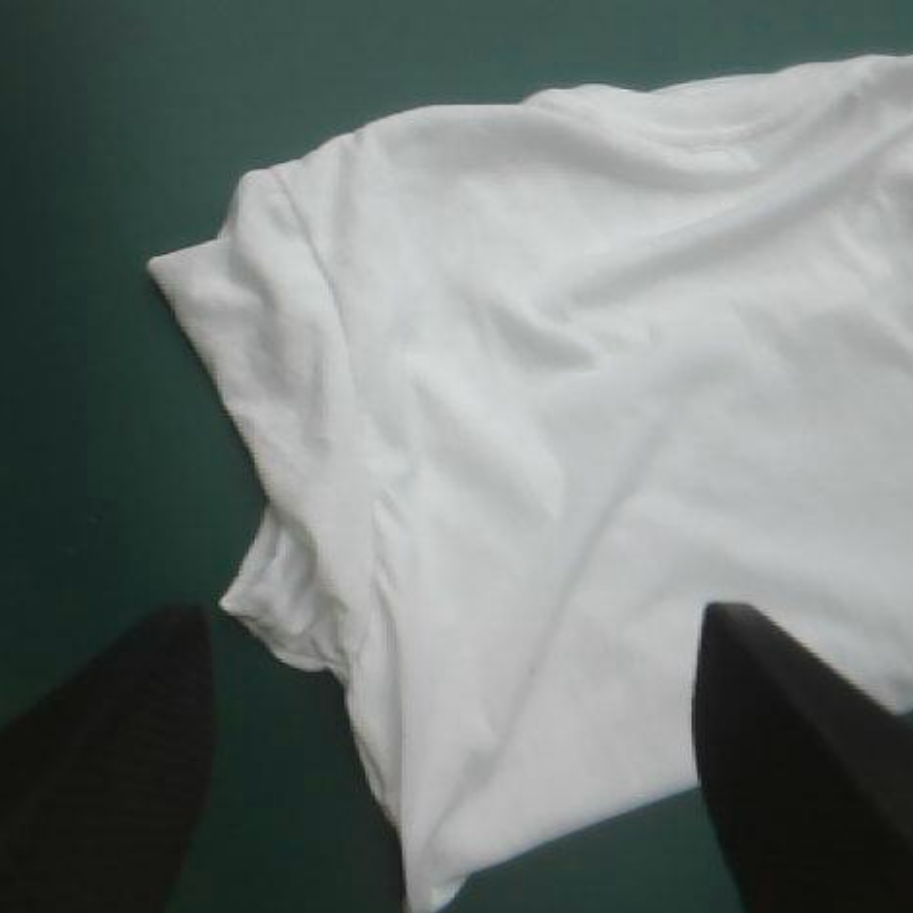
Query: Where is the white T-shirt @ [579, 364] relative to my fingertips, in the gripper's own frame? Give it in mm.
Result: Right by 53 millimeters, down by 49 millimeters and forward by 282 millimeters
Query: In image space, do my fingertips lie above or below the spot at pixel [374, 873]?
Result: Above
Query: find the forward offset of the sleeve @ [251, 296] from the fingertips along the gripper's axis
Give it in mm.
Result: Around 269 millimeters
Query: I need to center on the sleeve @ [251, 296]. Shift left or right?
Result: Left
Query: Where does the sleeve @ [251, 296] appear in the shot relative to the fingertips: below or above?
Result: Above
